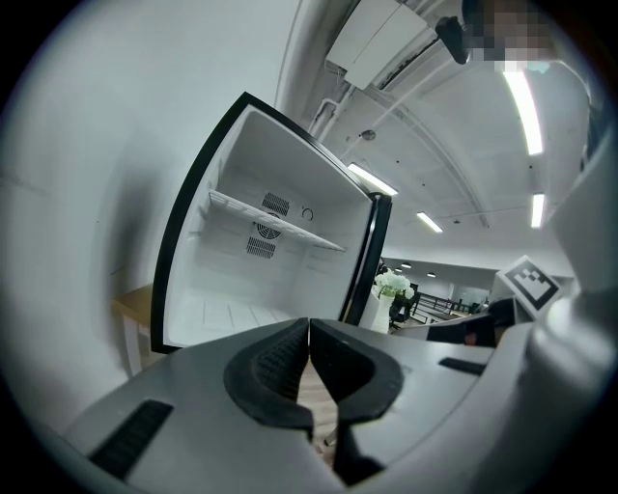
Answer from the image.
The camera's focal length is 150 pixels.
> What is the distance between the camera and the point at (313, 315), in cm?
42.5 cm
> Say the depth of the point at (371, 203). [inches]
15.6 in
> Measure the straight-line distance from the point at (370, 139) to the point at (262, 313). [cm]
254.4 cm
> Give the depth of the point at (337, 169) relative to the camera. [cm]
30.6 cm
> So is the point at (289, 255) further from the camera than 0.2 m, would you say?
yes
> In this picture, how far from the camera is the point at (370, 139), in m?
1.816 m
